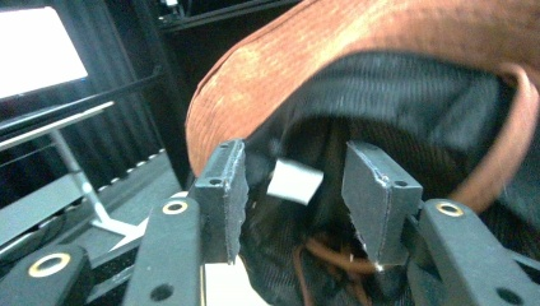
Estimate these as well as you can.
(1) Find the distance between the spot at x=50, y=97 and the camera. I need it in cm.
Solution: about 182.5 cm
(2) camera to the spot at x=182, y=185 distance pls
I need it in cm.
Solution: about 159.9 cm
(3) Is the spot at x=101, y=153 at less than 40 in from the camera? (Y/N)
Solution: N
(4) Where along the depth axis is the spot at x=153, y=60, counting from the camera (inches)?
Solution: about 52.4 in
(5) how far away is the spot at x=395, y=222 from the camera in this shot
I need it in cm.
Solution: about 7.7 cm
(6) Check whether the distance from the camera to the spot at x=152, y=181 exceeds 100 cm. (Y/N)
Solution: Y
